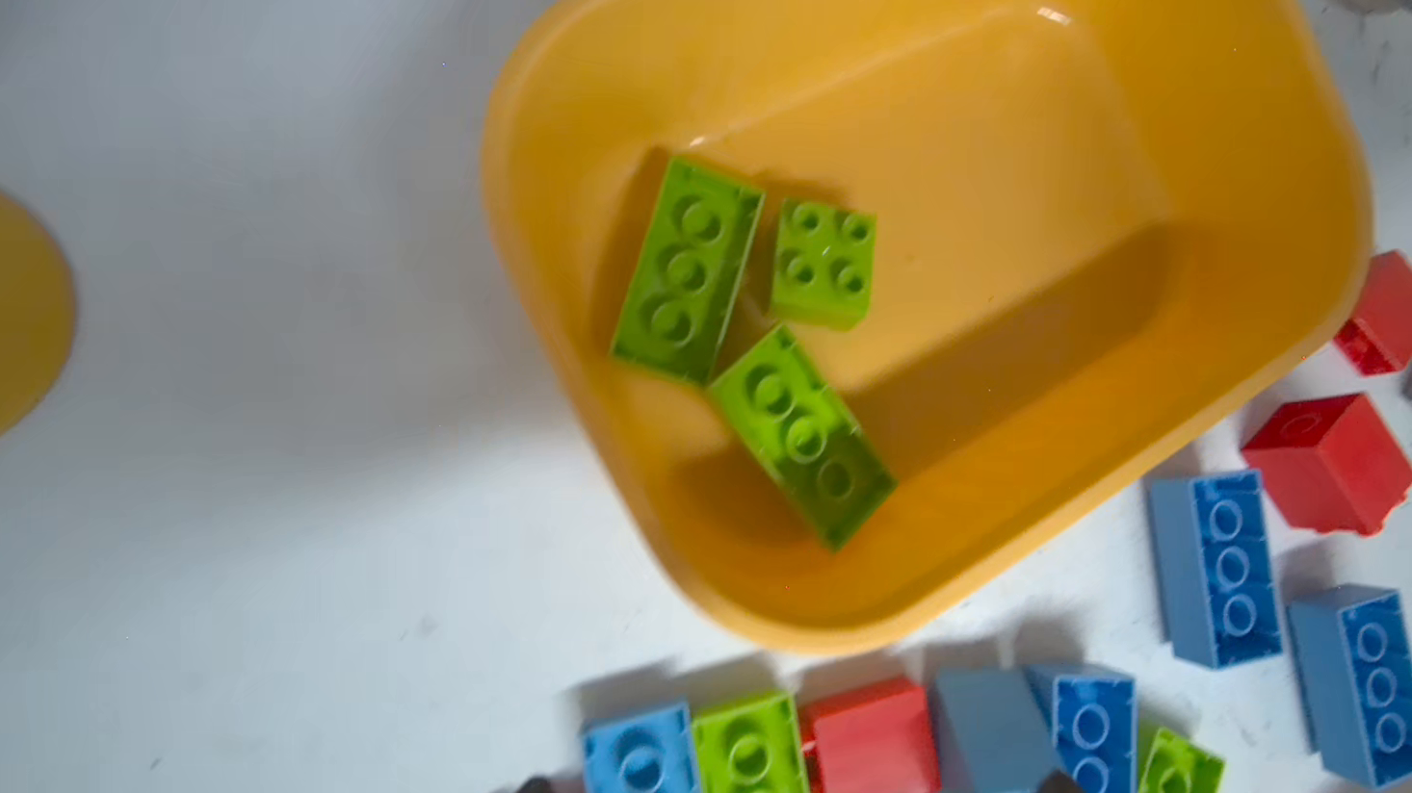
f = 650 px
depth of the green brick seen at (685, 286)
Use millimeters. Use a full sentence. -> Seen from the camera, the green brick seen at (685, 286) lies at a depth of 205 millimeters.
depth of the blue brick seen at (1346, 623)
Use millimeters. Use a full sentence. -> Seen from the camera, the blue brick seen at (1346, 623) lies at a depth of 249 millimeters.
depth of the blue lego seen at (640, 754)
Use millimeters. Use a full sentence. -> Seen from the camera, the blue lego seen at (640, 754) lies at a depth of 198 millimeters.
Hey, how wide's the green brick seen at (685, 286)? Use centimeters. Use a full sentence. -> The width across the green brick seen at (685, 286) works out to 3.2 centimeters.
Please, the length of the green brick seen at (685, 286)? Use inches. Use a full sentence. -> In real life, the green brick seen at (685, 286) is about 2.5 inches long.
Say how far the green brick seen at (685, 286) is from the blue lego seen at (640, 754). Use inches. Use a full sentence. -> The green brick seen at (685, 286) and the blue lego seen at (640, 754) sit about 5.3 inches from each other.
